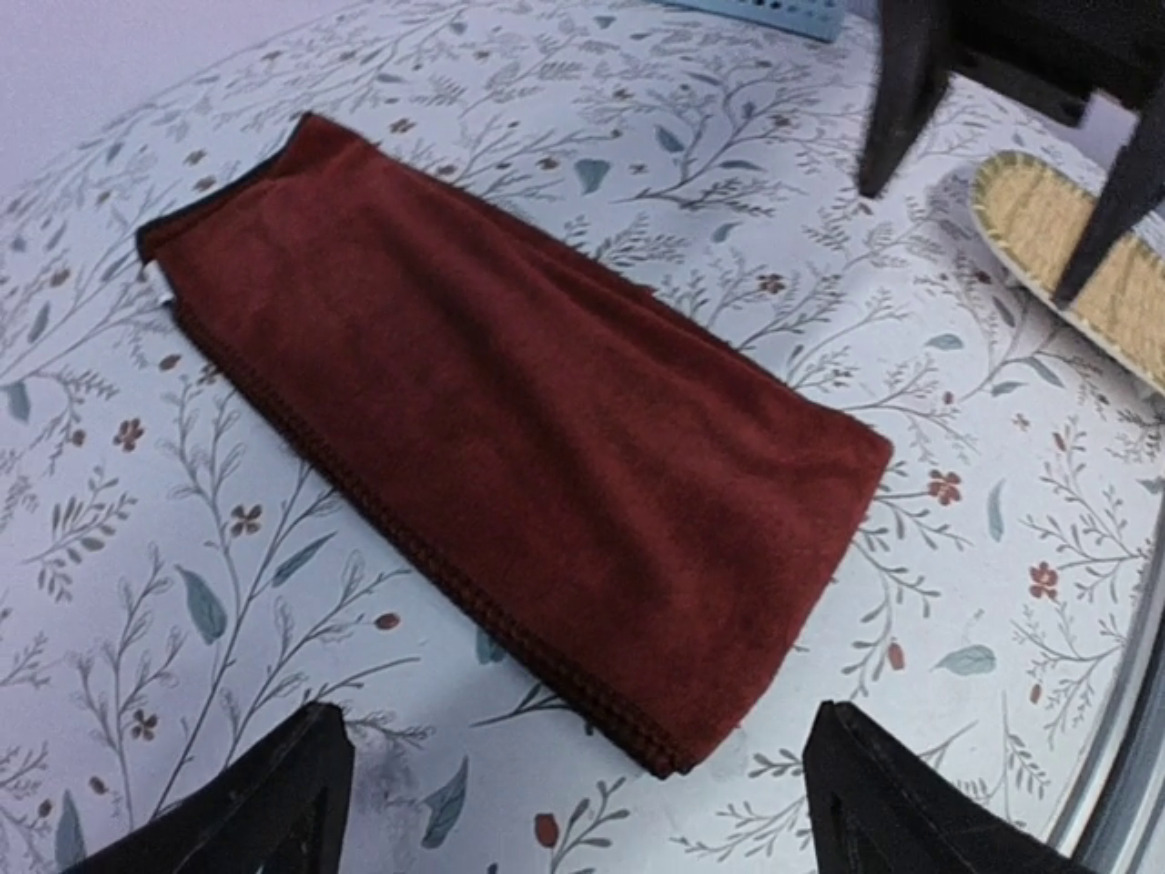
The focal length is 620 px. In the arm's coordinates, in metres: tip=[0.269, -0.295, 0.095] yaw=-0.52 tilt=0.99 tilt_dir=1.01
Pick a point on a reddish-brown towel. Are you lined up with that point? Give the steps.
Reddish-brown towel: at (612, 490)
Spot straight below the gripper: (561, 752)
Error right in the image ≈ 0.015 m
Error up in the image ≈ 0.084 m
Image right, in the arm's axes = (cos(yaw), sin(yaw)) = (cos(-0.52), sin(-0.52)) = (0.868, -0.497)
Image up, in the arm's axes = (-sin(yaw), cos(yaw)) = (0.497, 0.868)
Move = error right × image right + error up × image up = 0.015 × (0.868, -0.497) + 0.084 × (0.497, 0.868) = (0.055, 0.065) m
New position = tip + move = (0.269, -0.295) + (0.055, 0.065) = (0.324, -0.230) m
Distance to move = √(0.055² + 0.065²) = 0.085 m
Lined up (within 0.02 m)? 0.085 ≥ 0.02, so no
